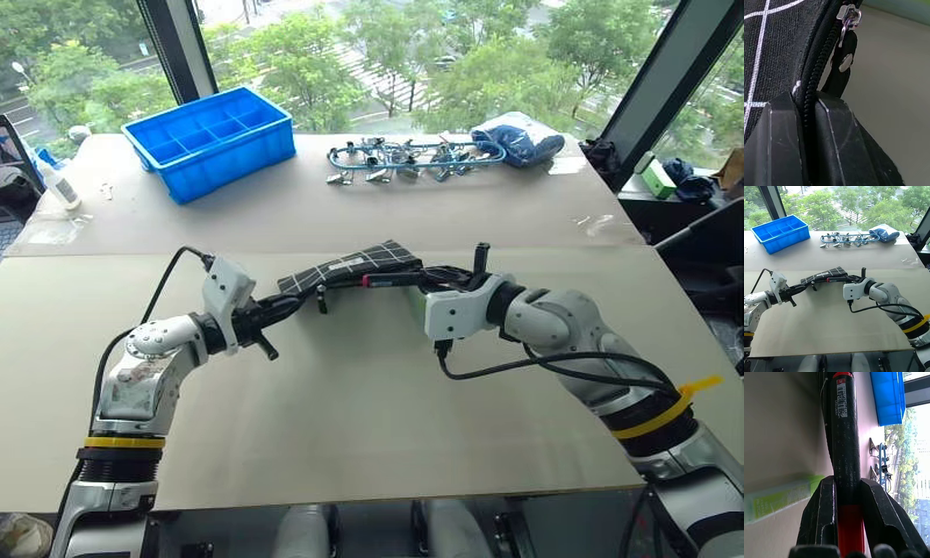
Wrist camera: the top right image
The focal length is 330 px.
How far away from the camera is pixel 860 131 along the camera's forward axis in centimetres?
7.8

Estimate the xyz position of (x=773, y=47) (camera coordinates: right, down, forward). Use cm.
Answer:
(-2.5, -1.8, 12.9)

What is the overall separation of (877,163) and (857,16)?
72mm

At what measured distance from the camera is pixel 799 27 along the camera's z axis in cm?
12.3

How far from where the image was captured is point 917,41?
25.0cm

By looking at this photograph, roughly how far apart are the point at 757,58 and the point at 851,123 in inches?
2.59

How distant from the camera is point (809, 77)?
4.12 inches

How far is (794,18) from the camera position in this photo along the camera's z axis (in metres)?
0.130

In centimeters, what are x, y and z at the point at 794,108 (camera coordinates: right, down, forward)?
(-1.2, 0.4, 8.9)

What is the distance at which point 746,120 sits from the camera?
0.117 metres

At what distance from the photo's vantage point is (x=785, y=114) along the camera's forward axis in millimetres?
82

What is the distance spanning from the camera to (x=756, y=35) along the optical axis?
0.139m

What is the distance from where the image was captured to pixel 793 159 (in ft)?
0.220

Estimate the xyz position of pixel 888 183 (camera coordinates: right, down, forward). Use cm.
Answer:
(1.0, 1.8, 6.8)
